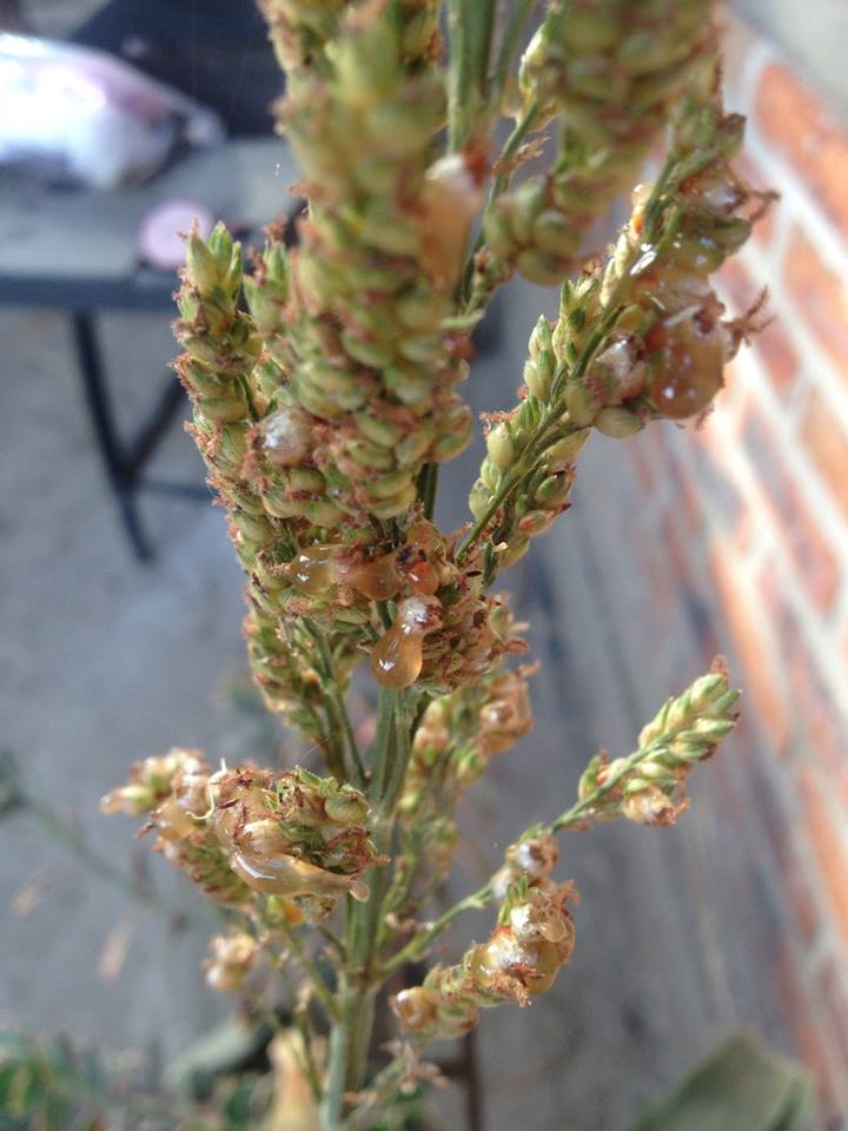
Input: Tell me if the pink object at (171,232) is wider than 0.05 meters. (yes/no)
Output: Yes.
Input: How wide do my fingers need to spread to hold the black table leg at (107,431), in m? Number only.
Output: 0.03
